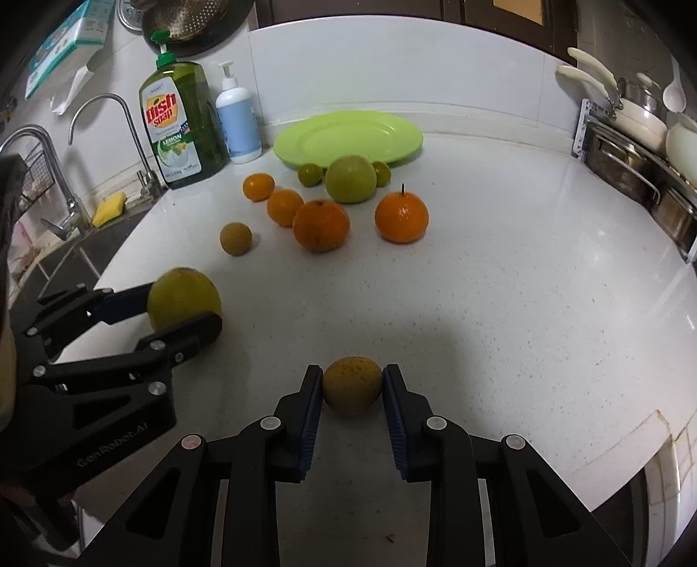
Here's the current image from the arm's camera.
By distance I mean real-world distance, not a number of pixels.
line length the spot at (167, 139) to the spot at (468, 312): 459 millimeters
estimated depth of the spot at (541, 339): 137 millimeters
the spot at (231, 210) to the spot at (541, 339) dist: 312 millimeters
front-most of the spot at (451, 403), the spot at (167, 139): The spot at (451, 403)
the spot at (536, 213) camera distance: 233 millimeters
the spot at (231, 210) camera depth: 269 millimeters
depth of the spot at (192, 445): 59 millimeters
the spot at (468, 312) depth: 156 millimeters
